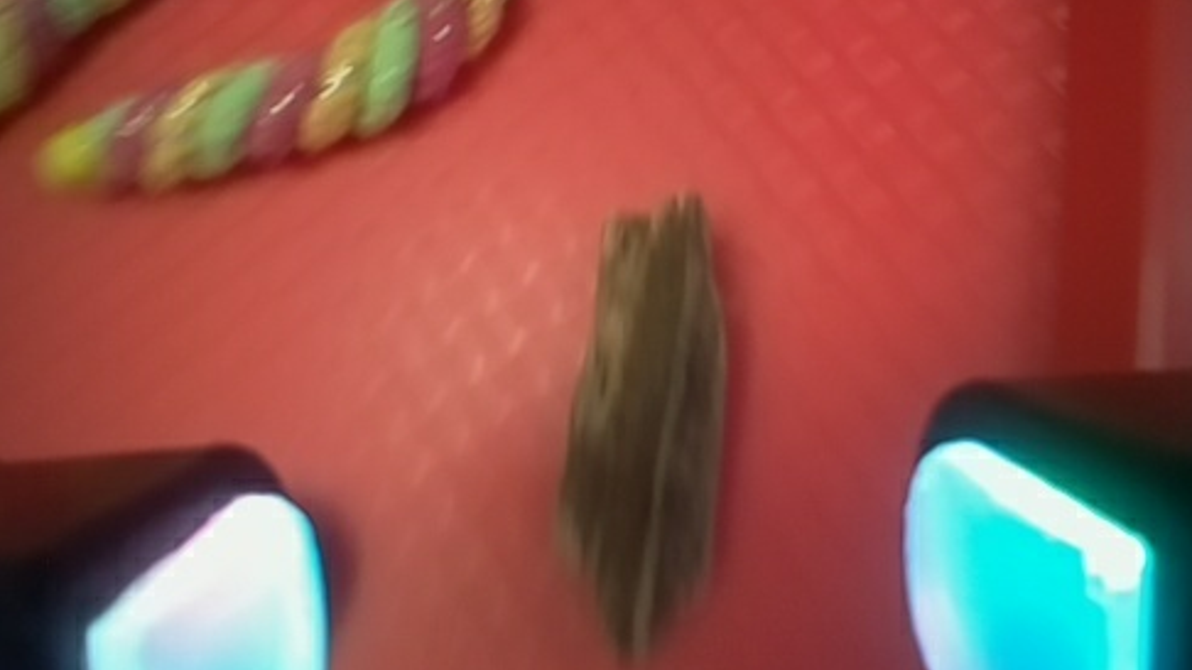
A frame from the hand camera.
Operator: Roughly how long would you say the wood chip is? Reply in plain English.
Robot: The longest side of the wood chip is approximately 7 cm.
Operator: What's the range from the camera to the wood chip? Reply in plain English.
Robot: The wood chip lies at roughly 12 cm from the camera.
